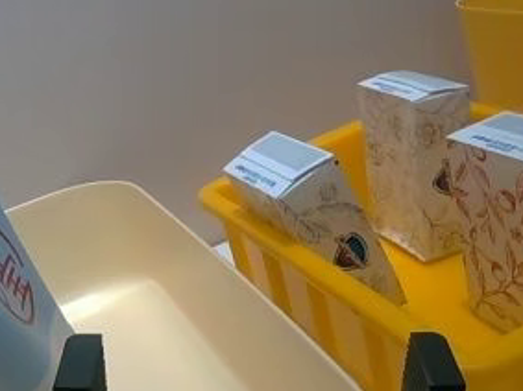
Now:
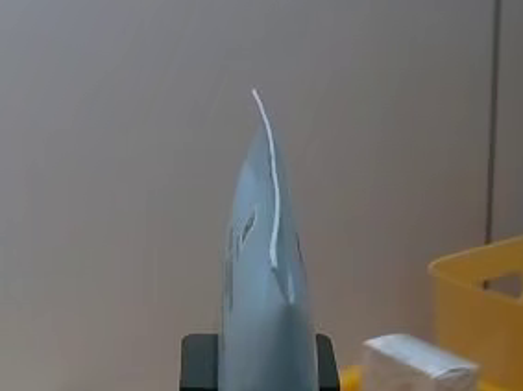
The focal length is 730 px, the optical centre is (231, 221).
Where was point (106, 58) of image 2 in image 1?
out of view
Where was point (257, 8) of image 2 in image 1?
out of view
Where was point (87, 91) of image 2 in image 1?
out of view
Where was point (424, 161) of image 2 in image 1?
out of view
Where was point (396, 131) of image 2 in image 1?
out of view
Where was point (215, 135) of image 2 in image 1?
out of view
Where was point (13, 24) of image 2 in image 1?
out of view
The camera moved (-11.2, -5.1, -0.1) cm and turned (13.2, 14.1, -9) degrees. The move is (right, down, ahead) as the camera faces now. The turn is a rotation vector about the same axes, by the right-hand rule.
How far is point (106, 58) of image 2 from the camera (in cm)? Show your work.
Same point in image 1: out of view, so can't triangulate
Depth by eye ~ 42.2 cm
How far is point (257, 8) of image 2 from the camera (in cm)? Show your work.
Same point in image 1: out of view, so can't triangulate
Depth by eye ~ 47.4 cm
